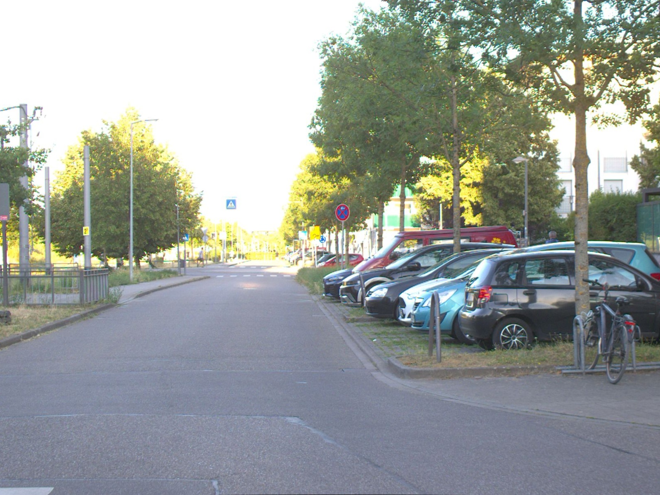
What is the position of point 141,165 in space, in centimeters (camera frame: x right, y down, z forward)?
(-1024, -444, 7675)

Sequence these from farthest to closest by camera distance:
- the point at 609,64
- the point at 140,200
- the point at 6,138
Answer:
the point at 140,200 → the point at 6,138 → the point at 609,64

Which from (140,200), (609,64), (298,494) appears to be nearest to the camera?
(298,494)

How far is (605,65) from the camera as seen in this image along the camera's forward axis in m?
16.9

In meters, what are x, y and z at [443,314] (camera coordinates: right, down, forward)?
(1.82, 1.07, 22.67)

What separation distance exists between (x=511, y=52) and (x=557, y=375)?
397cm

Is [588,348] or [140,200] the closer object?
[588,348]

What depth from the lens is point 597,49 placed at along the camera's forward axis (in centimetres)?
1611

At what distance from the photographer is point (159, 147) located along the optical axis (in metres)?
78.2

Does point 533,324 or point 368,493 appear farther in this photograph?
point 533,324

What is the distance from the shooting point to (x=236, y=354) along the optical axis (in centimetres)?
2170

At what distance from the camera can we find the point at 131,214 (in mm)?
76096

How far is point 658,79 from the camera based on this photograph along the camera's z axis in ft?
57.1

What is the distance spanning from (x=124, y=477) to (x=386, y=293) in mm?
18641

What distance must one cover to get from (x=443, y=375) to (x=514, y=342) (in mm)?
3081

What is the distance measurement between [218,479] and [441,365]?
29.1 feet

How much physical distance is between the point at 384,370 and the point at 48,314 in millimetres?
15203

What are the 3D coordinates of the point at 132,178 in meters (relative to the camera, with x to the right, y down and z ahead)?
(-10.84, -3.76, 77.37)

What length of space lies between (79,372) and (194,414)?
18.5 feet

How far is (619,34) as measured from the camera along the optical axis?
61.2ft

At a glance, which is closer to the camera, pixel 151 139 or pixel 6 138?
pixel 6 138

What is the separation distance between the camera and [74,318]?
31.5m

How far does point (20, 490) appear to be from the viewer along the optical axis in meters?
9.21
